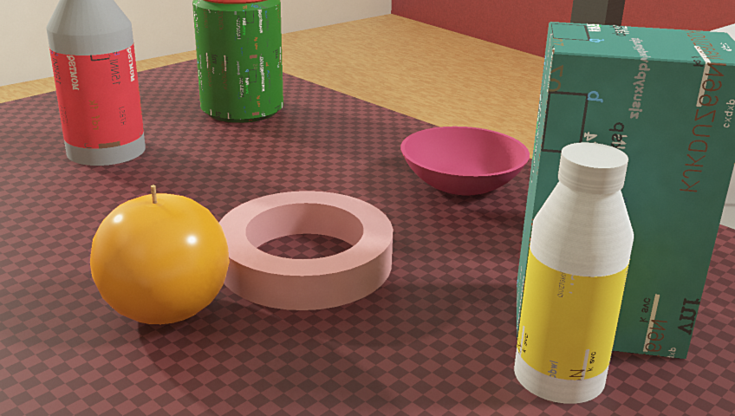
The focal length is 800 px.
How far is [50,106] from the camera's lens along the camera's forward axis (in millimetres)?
781

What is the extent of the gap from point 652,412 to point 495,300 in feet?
0.389

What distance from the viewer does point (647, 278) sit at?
425 millimetres

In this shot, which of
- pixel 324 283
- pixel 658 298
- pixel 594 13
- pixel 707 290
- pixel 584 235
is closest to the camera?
pixel 584 235

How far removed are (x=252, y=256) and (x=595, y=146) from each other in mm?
214

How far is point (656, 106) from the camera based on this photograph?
0.383 metres

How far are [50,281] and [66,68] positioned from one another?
7.87 inches

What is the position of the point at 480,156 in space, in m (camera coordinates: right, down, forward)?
(0.094, -0.043, 0.666)

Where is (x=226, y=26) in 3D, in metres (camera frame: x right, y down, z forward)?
(-0.123, -0.159, 0.704)

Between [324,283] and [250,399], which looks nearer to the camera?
[250,399]

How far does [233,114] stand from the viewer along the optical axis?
29.19 inches

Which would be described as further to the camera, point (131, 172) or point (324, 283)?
point (131, 172)

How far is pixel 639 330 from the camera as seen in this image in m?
0.439

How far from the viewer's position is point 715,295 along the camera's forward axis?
50.3cm

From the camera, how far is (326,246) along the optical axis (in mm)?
547

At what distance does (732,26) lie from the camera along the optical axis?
1.444m

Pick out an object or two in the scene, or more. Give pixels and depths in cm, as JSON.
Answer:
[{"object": "bowl", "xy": [465, 159], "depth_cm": 66.8}, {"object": "bottle", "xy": [575, 277], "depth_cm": 37.6}, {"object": "box", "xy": [668, 152], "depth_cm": 39.2}]

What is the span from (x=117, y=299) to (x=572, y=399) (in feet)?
0.802
